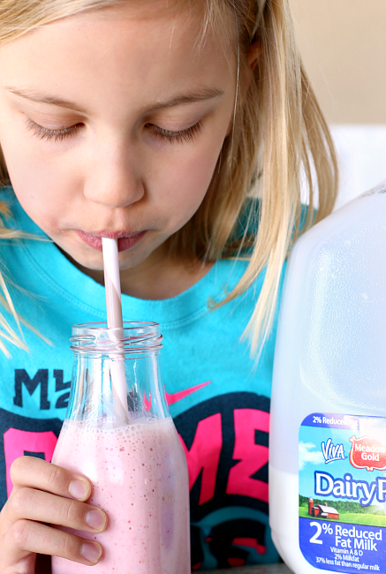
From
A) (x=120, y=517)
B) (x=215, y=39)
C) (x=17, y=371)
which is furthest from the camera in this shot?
(x=17, y=371)

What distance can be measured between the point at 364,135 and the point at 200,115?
138cm

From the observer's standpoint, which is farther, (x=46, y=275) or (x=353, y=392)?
(x=46, y=275)

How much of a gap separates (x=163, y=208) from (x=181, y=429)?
26 cm

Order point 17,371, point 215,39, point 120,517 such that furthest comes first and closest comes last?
point 17,371
point 215,39
point 120,517

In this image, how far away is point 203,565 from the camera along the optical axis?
0.83 meters

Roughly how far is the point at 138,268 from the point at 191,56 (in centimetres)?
31

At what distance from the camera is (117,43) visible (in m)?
0.55

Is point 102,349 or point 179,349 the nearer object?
point 102,349

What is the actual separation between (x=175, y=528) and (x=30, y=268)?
36 cm

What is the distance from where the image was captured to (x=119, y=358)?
52 cm

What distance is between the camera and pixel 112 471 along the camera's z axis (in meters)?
0.51

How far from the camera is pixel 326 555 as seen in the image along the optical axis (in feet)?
1.83

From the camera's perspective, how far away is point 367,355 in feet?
1.81

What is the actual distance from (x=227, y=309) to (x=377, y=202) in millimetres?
279

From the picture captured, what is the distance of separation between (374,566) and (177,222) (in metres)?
0.32

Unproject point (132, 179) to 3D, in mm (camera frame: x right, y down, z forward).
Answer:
(-47, -82, 581)

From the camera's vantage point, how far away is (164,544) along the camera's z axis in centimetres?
51

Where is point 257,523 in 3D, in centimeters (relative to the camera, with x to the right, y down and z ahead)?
(7, 26, 83)

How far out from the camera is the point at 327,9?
1818 mm

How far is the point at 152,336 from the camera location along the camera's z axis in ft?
1.75

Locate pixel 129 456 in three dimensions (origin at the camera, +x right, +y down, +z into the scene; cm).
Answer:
(-4, 11, 51)

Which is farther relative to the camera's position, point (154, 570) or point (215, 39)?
point (215, 39)
